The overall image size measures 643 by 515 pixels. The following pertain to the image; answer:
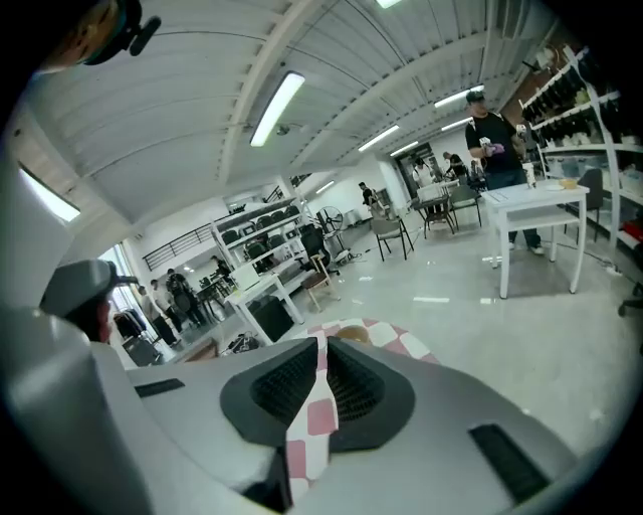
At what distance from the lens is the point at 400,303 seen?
1.52m

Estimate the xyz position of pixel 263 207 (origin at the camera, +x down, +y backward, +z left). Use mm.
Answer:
(-987, -2691, 1112)

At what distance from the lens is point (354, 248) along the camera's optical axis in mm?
4142

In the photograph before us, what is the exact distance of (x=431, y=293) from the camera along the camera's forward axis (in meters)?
1.40

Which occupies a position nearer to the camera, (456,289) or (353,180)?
(456,289)

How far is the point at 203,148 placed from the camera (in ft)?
5.12

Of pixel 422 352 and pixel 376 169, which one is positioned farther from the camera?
pixel 376 169

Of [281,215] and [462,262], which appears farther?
[281,215]

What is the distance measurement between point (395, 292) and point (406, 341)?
1.53 meters

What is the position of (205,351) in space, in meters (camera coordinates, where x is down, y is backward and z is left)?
(1.496, -1.885, 1.904)

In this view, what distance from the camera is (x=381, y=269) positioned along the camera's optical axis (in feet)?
7.92

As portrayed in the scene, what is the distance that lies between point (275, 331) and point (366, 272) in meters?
1.72

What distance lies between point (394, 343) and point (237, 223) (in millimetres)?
3071

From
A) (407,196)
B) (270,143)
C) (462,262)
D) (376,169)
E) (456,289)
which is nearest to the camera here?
(456,289)

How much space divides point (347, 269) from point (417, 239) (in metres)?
1.56

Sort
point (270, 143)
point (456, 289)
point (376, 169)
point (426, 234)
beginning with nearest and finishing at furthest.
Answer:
point (456, 289)
point (270, 143)
point (426, 234)
point (376, 169)

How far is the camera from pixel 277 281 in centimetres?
179.7

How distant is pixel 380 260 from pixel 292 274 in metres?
1.98

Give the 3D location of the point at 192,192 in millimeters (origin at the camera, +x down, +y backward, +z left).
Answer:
(-1291, -2250, 2499)

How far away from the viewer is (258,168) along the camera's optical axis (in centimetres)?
302.1

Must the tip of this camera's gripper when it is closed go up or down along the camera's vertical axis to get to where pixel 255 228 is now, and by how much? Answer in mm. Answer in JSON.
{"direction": "up", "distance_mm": 618}

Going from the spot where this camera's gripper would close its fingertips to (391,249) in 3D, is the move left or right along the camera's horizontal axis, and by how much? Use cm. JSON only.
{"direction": "right", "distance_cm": 140.1}

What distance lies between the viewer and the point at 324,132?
2.64m

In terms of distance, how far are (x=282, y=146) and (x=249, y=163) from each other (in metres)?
0.76

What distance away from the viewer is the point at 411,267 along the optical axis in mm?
2033

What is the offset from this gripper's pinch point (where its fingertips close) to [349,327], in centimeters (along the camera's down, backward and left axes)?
(16.1, -34.6, -9.1)

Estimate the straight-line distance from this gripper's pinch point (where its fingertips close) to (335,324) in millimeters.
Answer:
507
